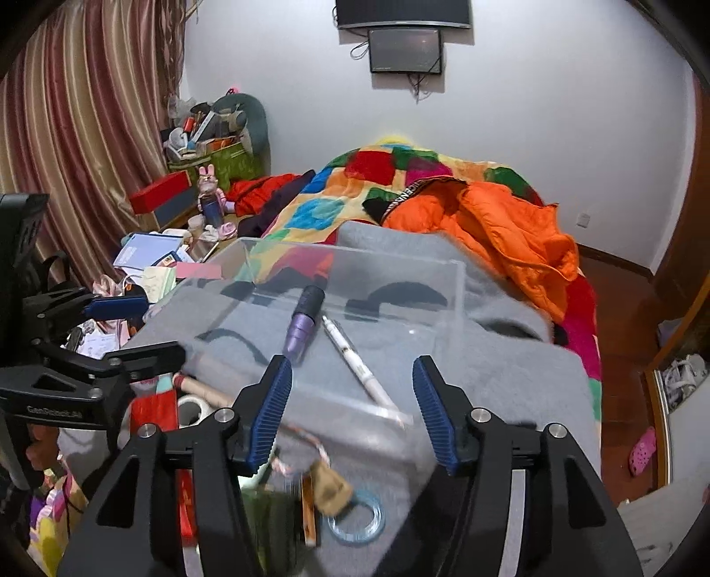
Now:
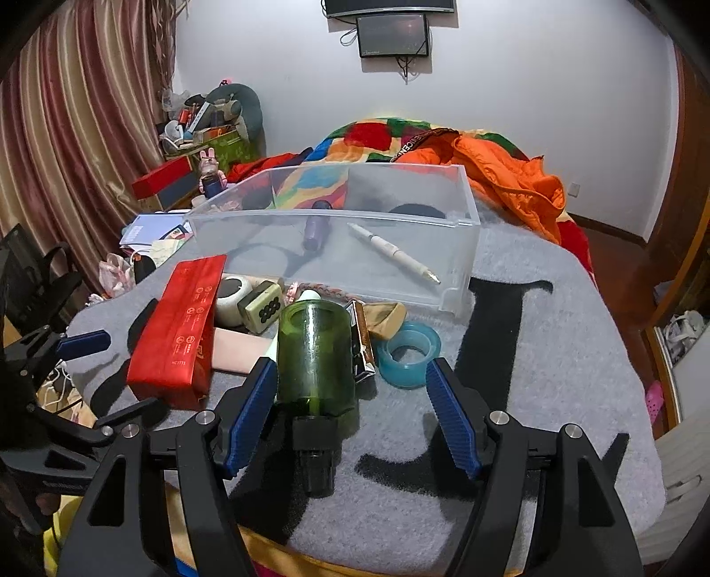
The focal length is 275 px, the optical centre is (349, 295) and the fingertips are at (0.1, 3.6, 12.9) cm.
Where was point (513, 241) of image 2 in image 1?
[507, 359]
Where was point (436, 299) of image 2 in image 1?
[400, 443]
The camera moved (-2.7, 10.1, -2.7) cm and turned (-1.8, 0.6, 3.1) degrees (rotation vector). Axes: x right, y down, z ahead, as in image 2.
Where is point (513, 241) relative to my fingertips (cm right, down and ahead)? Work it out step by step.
Same point in image 1: (507, 359)
Lens distortion: too large to triangulate
Estimated depth ≈ 25.7 cm
Right of the camera ≈ 17.9 cm
Down from the camera ≈ -5.8 cm
From the fingertips = (right, down, depth) − fingertips = (17.9, -5.8, 25.7) − (0.1, 3.6, 12.9) = (17.8, -9.4, 12.8) cm
Is that point where the fingertips would close? no
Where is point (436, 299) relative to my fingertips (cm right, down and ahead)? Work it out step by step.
Same point in image 1: (400, 443)
Lens distortion: too large to triangulate
Estimated depth ≈ 19.7 cm
Right of the camera ≈ 6.5 cm
Down from the camera ≈ 0.3 cm
From the fingertips = (right, down, depth) − fingertips = (6.5, 0.3, 19.7) − (0.1, 3.6, 12.9) = (6.4, -3.3, 6.8) cm
Is that point where the fingertips would close? no
